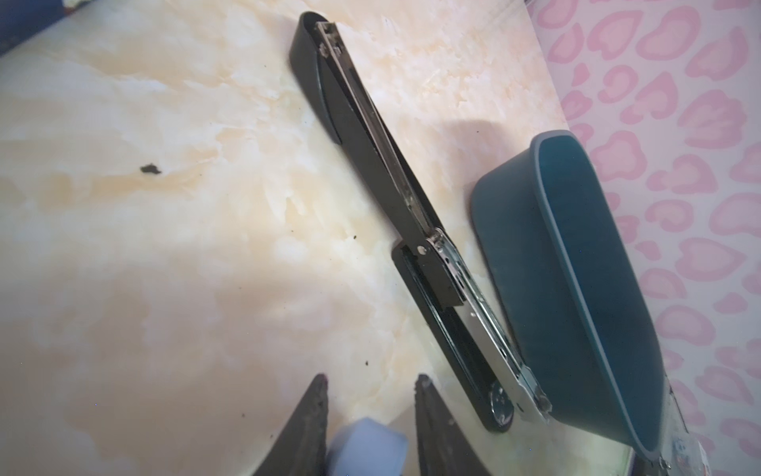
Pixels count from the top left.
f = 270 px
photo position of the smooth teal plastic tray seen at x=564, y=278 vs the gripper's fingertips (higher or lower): Higher.
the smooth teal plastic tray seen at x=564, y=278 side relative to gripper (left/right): Right.
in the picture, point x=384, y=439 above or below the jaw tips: Below.
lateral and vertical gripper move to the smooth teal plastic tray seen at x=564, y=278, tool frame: 14 centimeters to the right, 2 centimeters down.
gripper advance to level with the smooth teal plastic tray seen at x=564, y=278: 10 centimeters.
